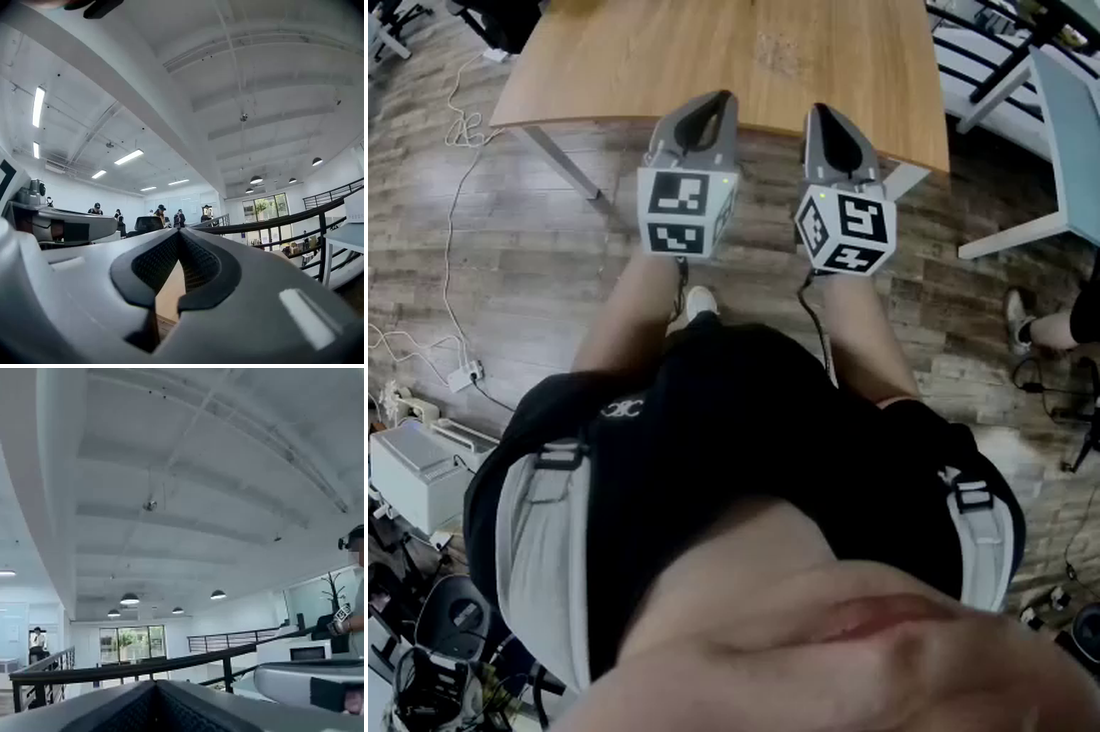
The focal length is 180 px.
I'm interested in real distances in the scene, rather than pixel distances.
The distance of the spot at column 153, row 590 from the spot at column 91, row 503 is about 15.7 ft.
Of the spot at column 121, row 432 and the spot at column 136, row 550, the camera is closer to the spot at column 121, row 432.
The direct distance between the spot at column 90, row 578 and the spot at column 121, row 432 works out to 15.5 ft.
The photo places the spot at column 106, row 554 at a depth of 16.1 ft.
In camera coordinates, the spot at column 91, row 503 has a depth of 11.3 ft.
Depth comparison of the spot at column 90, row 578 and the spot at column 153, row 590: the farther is the spot at column 153, row 590.
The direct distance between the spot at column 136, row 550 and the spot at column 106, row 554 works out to 2.9 ft.
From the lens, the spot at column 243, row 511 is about 14.6 ft away.
